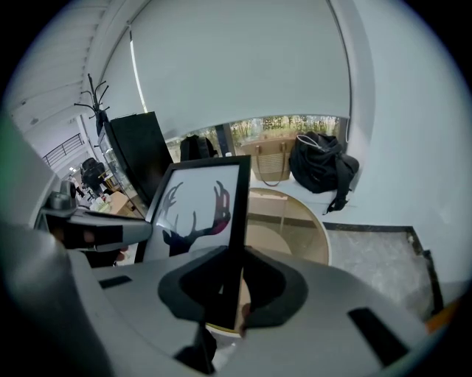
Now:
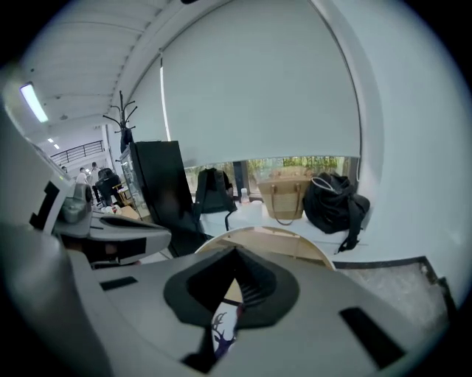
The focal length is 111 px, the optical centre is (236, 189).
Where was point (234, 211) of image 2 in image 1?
hidden
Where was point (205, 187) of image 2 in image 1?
[188, 156]
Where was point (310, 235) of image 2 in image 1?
[297, 196]
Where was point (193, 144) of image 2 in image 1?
[172, 114]
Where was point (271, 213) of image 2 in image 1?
[257, 176]
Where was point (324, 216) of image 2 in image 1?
[310, 174]
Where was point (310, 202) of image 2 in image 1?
[296, 161]
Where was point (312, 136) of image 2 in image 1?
[297, 93]
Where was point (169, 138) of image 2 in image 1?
[145, 111]
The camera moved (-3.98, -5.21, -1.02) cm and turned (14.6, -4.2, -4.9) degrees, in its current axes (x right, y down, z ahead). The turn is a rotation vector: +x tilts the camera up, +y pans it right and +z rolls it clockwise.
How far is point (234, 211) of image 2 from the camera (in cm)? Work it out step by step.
In image 1: hidden, so can't triangulate
Depth by eye ≈ 90.4 cm
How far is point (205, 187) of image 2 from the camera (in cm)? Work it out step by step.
In image 1: (188, 156)
Lens distortion: small
Corrected for the turn = (188, 156) rotated by (-14.6, 4.2, 4.9) degrees = (201, 182)
Disparity in y = 182 − 187 = -5 px, too small to triangulate
Depth by eye ≈ 93.2 cm
